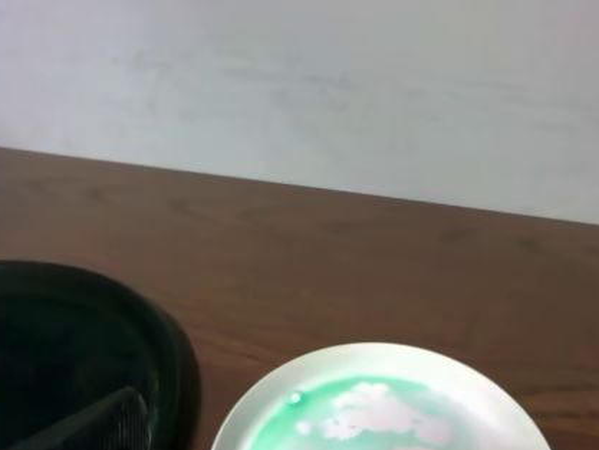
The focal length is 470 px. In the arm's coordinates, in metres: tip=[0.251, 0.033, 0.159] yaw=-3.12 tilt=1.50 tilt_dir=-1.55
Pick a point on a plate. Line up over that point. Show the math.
Plate: pixel (375, 432)
Where the gripper would land: below the picture
Offset right in the picture ≈ 0.010 m
Offset up in the picture ≈ 0.130 m
Picture right, in the arm's axes = (cos(yaw), sin(yaw)) = (cos(-3.12), sin(-3.12)) = (-1.000, -0.022)
Picture up, in the arm's axes = (-sin(yaw), cos(yaw)) = (0.022, -1.000)
Move = offset right × picture right + offset up × picture up = 0.010 × (-1.000, -0.022) + 0.130 × (0.022, -1.000) = (-0.007, -0.130) m
New position = tip + move = (0.251, 0.033) + (-0.007, -0.130) = (0.244, -0.097) m
Distance to move = √((-0.007)² + (-0.130)²) = 0.130 m
Lined up to begin with (within 0.02 m)? 0.130 ≥ 0.02, so no
